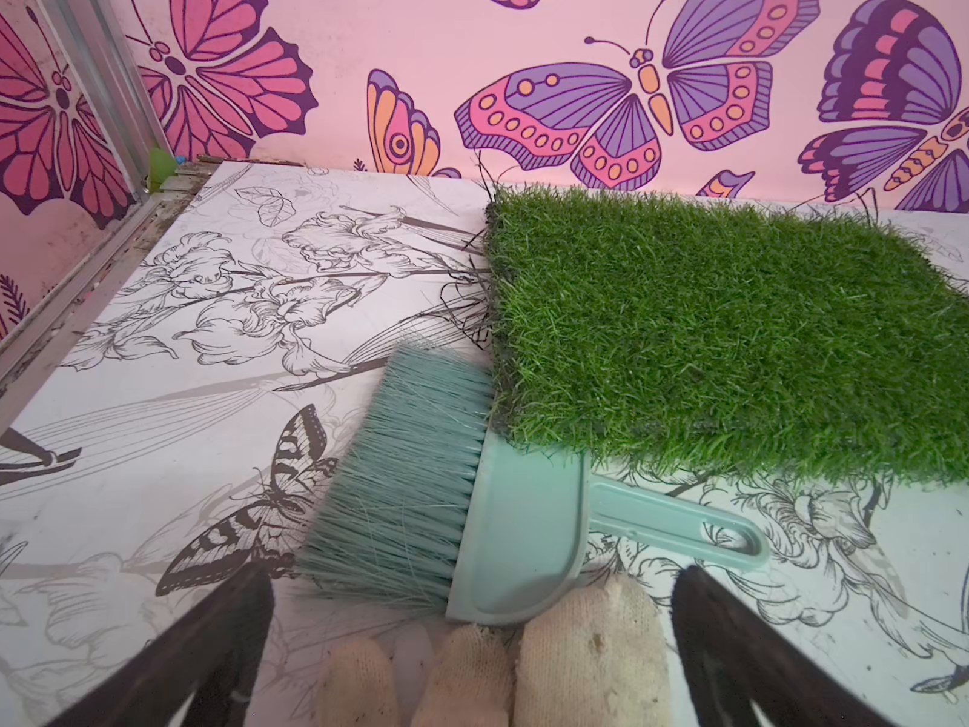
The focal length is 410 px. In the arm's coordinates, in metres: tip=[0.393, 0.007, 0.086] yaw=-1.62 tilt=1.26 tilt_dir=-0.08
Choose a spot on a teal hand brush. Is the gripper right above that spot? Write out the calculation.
Teal hand brush: at (478, 503)
Where the gripper would land: (459, 656)
Error right in the image ≈ 0.007 m
Error up in the image ≈ 0.053 m
Image right, in the arm's axes = (cos(yaw), sin(yaw)) = (cos(-1.62), sin(-1.62)) = (-0.049, -0.999)
Image up, in the arm's axes = (-sin(yaw), cos(yaw)) = (0.999, -0.049)
Move = error right × image right + error up × image up = 0.007 × (-0.049, -0.999) + 0.053 × (0.999, -0.049) = (0.053, -0.010) m
New position = tip + move = (0.393, 0.007) + (0.053, -0.010) = (0.446, -0.003) m
Length of the move = √(0.053² + (-0.010)²) = 0.054 m
Lined up (within 0.02 m)? 0.054 ≥ 0.02, so no
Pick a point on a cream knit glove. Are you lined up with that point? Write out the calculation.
Cream knit glove: at (593, 647)
Where the gripper would land: (459, 656)
Error right in the image ≈ 0.046 m
Error up in the image ≈ 0.000 m
Image right, in the arm's axes = (cos(yaw), sin(yaw)) = (cos(-1.62), sin(-1.62)) = (-0.049, -0.999)
Image up, in the arm's axes = (-sin(yaw), cos(yaw)) = (0.999, -0.049)
Move = error right × image right + error up × image up = 0.046 × (-0.049, -0.999) + 0.000 × (0.999, -0.049) = (-0.002, -0.046) m
New position = tip + move = (0.393, 0.007) + (-0.002, -0.046) = (0.391, -0.039) m
Length of the move = √((-0.002)² + (-0.046)²) = 0.046 m
Lined up (within 0.02 m)? 0.046 ≥ 0.02, so no
